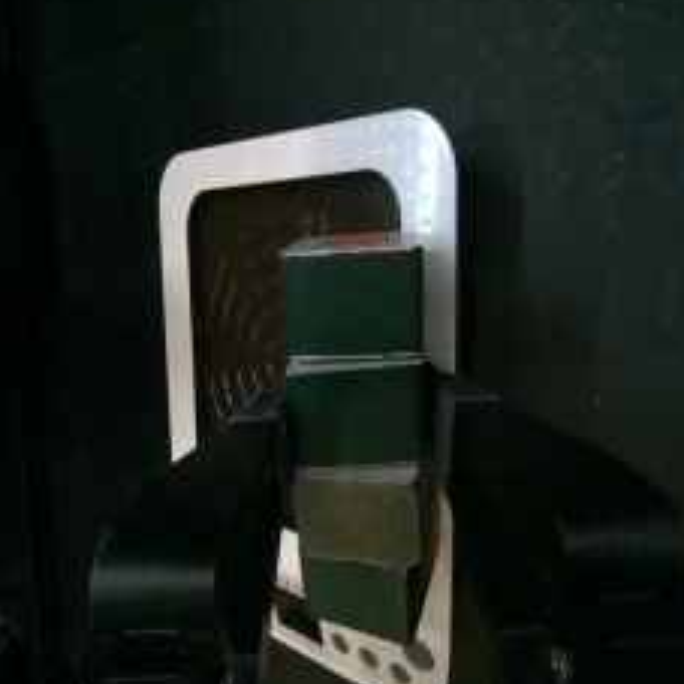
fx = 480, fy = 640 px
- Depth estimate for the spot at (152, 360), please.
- The estimated depth of the spot at (152, 360) from the camera is 34.9 cm.
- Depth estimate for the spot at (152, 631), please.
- The estimated depth of the spot at (152, 631) from the camera is 7.0 cm.
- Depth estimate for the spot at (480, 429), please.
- The estimated depth of the spot at (480, 429) from the camera is 10.2 cm.
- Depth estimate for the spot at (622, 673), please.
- The estimated depth of the spot at (622, 673) from the camera is 6.6 cm.
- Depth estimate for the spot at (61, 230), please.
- The estimated depth of the spot at (61, 230) from the camera is 41.4 cm.
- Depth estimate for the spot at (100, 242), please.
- The estimated depth of the spot at (100, 242) from the camera is 37.7 cm.
